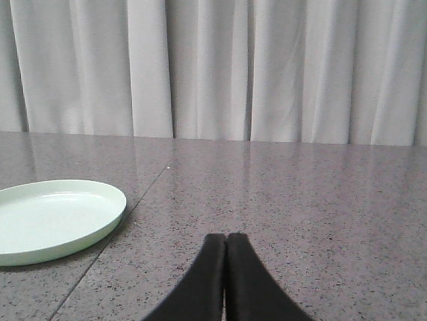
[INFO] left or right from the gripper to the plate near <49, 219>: left
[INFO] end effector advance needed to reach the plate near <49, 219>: 0.287 m
